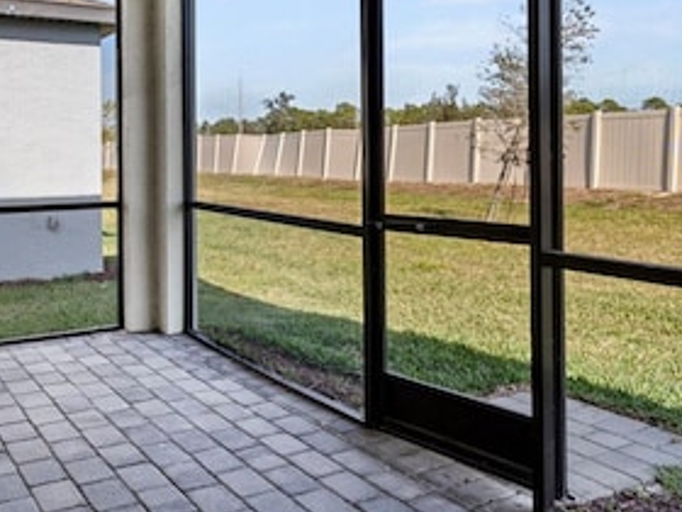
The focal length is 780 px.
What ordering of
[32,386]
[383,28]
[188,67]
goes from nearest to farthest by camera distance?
[383,28] → [32,386] → [188,67]

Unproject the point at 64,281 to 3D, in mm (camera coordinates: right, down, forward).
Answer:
(-2313, 205, 6418)

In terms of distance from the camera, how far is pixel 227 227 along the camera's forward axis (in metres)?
4.99

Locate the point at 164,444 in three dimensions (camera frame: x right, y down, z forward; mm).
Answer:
(-767, 799, 3407)

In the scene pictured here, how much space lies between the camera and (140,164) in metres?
5.35

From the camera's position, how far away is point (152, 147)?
5360 mm

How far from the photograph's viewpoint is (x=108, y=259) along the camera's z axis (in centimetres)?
561

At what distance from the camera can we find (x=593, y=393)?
3796mm

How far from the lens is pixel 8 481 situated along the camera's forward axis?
301cm

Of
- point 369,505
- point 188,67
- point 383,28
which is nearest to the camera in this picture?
point 369,505

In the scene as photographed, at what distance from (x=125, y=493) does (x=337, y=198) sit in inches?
67.2

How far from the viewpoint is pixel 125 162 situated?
17.3 ft

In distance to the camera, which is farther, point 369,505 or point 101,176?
point 101,176

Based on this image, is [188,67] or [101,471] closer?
[101,471]

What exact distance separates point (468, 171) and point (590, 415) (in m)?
1.29

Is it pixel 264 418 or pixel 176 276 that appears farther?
pixel 176 276

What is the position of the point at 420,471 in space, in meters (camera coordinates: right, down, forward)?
(0.29, 0.83, 3.18)

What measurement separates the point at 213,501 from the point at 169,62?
3169mm

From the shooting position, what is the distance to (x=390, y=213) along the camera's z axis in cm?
351

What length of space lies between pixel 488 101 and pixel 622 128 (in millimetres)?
538

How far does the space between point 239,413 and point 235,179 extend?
62.7 inches

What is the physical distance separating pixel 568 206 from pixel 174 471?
1.80 metres

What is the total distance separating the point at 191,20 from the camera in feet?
16.8
